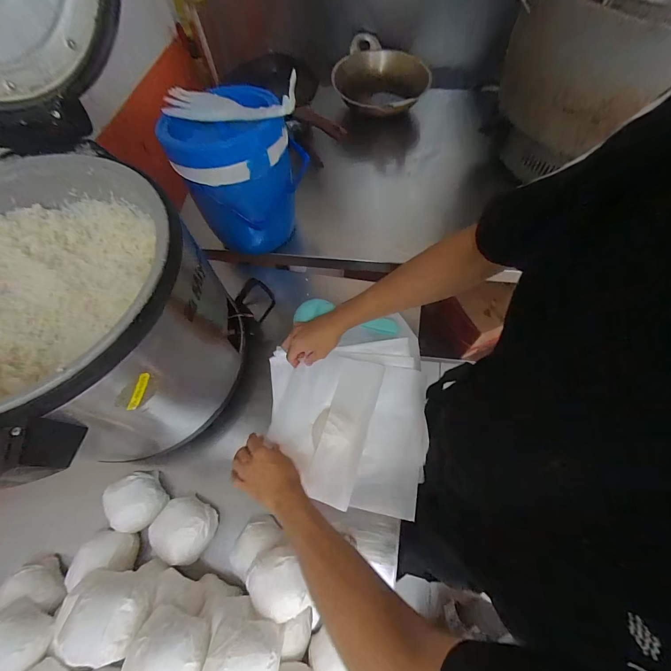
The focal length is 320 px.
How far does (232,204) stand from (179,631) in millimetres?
630

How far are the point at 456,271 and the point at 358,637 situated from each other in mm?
399

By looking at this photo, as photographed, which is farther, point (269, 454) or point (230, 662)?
point (269, 454)

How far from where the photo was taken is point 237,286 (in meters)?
0.767

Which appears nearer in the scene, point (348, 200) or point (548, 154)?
point (548, 154)

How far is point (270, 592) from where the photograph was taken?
0.412 metres

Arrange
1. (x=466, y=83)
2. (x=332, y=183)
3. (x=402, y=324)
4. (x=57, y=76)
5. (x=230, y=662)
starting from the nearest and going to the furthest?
(x=230, y=662) → (x=57, y=76) → (x=402, y=324) → (x=332, y=183) → (x=466, y=83)

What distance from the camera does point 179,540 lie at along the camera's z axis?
465 millimetres

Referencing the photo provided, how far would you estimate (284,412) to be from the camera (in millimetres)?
602

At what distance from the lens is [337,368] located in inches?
23.74

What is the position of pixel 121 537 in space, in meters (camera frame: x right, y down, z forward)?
(-0.330, 0.313, 0.497)

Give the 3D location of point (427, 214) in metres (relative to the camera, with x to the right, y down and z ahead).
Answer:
(0.278, -0.363, 0.965)

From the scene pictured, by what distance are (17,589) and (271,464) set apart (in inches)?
15.70

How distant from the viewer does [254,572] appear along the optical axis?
1.396ft

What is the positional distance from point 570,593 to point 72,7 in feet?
3.071

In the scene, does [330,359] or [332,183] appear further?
[332,183]

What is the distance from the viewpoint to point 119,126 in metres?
0.928

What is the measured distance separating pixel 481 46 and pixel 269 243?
3.169ft

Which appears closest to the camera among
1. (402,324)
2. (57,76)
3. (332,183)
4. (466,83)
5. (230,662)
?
(230,662)

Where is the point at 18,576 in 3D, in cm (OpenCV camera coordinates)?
(-46.0, 35.0, 46.7)

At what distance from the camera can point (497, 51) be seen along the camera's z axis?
3.365ft

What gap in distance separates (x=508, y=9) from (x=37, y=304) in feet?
4.332

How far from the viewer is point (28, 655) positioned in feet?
1.335
